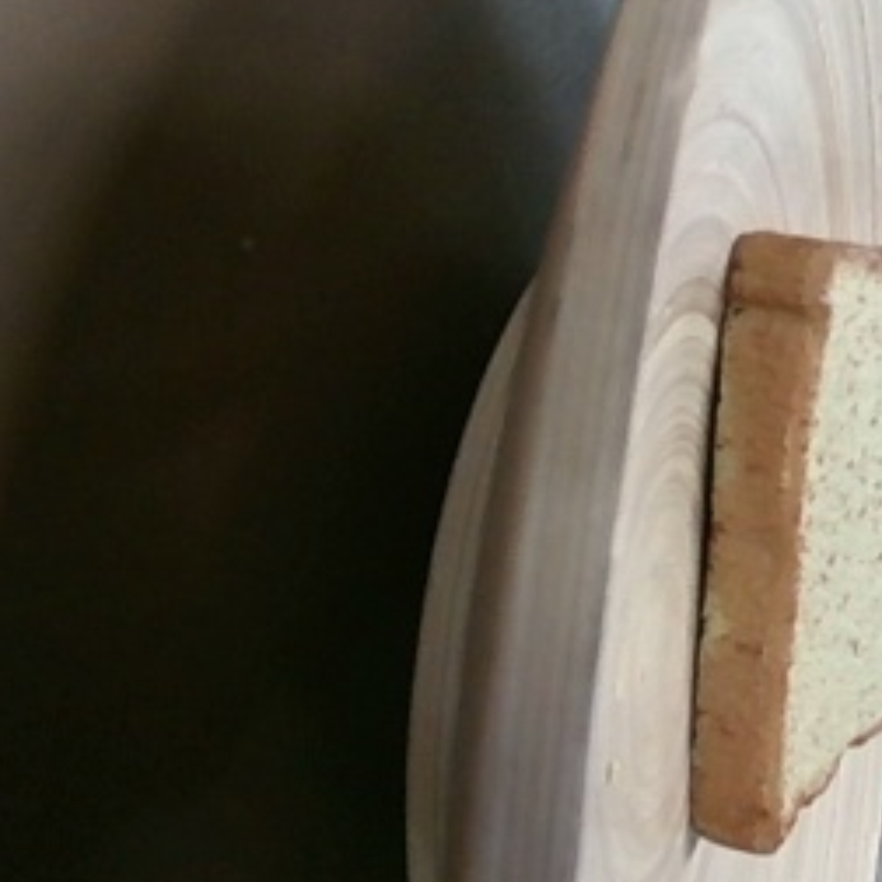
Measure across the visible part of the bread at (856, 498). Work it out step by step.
True size ~ 10.5 cm
Opposite edges: (832, 774), (878, 251)
Size in the image = sqrt((878 - 832)**2 + (774 - 251)**2) = 525 px
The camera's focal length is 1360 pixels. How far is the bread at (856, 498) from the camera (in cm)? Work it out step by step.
Distance from the camera = focal length * true size / size in the image = 1360 * 10.5 / 525 = 27.2 cm
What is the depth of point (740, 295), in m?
0.237
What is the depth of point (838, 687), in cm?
27.1
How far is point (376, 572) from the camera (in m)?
0.177
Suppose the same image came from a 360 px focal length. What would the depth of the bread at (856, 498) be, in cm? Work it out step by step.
Distance from the camera = focal length * true size / size in the image = 360 * 10.5 / 525 = 7.2 cm
